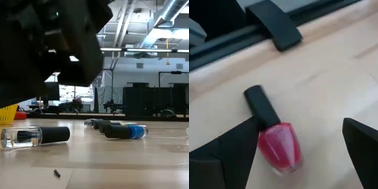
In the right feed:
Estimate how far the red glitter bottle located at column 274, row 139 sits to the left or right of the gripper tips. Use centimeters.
Left: 1.8cm
